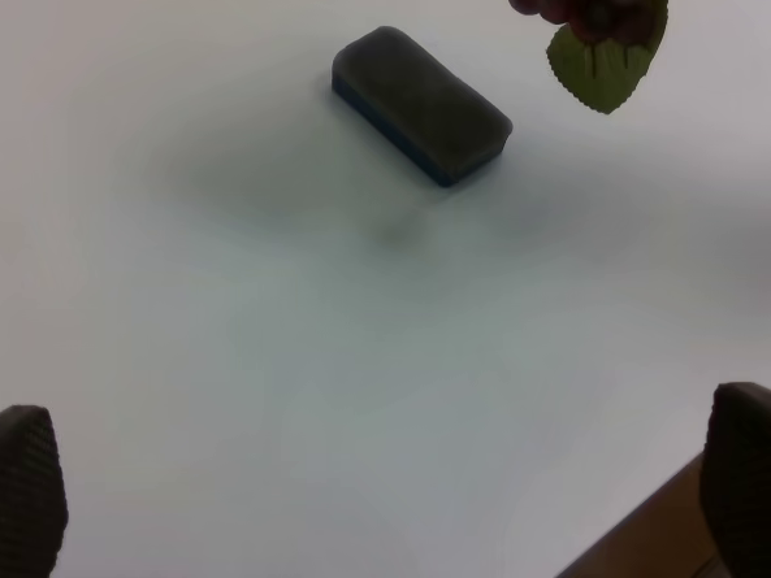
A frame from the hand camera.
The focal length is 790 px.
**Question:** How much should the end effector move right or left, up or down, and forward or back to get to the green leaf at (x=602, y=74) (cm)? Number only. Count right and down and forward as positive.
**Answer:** (11.2, -0.8, 27.3)

